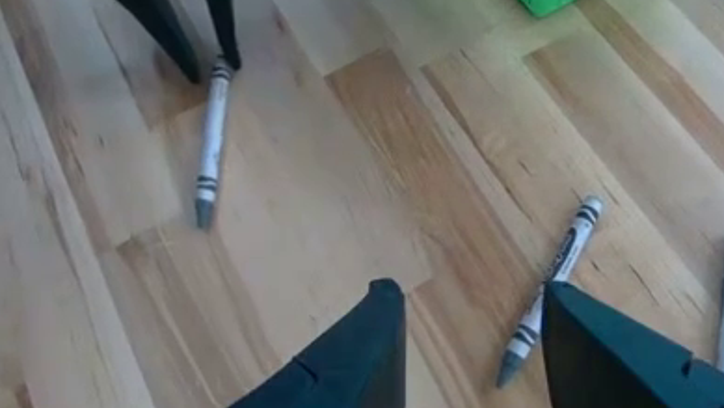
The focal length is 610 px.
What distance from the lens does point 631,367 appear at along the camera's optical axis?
0.225 ft

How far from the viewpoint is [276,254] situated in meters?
0.275

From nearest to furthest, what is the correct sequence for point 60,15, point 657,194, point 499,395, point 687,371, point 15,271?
point 687,371 → point 499,395 → point 657,194 → point 15,271 → point 60,15

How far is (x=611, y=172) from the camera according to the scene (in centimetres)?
26.9

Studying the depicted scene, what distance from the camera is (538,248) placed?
0.260 metres

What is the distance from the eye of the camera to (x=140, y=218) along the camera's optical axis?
0.291 metres

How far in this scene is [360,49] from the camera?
313 millimetres

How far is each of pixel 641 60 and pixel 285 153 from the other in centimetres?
18.2

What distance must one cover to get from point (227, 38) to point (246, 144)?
0.053 meters

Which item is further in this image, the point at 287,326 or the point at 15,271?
the point at 15,271

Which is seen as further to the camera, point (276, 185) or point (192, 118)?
point (192, 118)

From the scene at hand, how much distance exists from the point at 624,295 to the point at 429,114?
0.403 feet

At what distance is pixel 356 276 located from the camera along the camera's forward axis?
0.874 ft

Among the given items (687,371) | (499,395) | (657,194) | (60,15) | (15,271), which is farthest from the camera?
(60,15)

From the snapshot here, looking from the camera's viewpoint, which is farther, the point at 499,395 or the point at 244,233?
the point at 244,233

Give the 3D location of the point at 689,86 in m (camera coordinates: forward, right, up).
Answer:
(0.281, 0.161, 0.058)

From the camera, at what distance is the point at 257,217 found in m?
0.284

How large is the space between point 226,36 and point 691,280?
242 millimetres

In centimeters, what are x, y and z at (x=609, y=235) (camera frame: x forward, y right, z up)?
(25.8, 11.0, -1.4)

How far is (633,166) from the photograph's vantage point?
26.9cm

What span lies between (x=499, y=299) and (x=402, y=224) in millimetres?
54

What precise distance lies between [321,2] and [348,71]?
0.048m

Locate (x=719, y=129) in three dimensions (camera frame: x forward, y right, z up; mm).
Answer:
(270, 170, 35)
